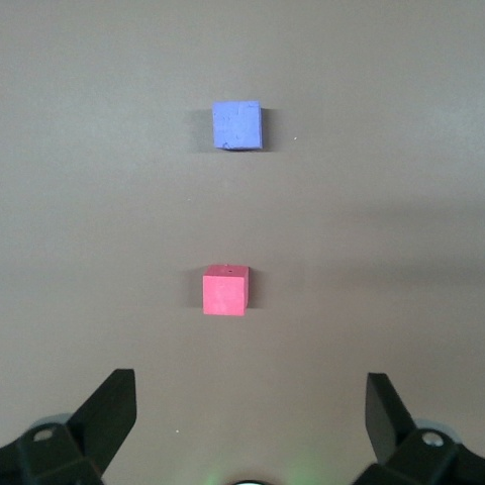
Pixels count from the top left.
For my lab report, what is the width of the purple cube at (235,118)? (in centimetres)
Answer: 6.2
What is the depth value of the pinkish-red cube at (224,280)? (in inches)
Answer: 22.0
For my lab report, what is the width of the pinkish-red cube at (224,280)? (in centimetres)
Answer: 6.5
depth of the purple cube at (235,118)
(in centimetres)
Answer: 51.1
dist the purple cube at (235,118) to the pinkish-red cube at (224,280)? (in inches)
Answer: 8.7
